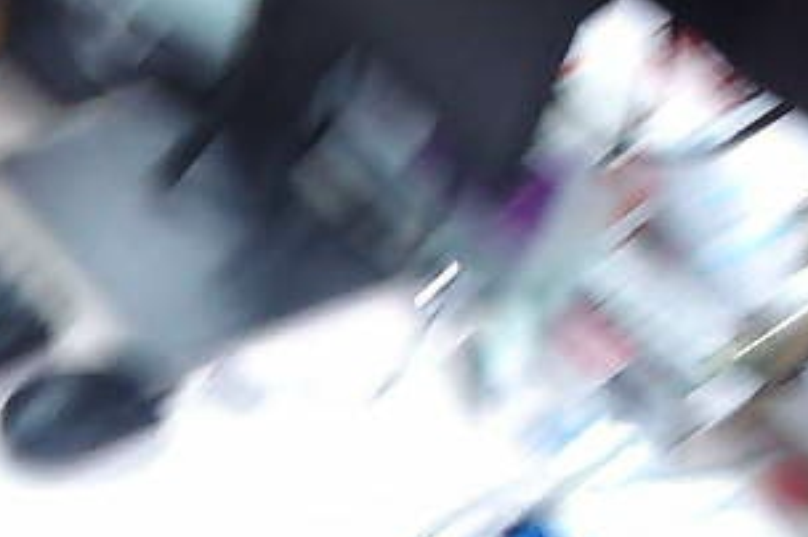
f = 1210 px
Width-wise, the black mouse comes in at 5.0 cm.
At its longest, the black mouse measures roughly 9.0 cm.
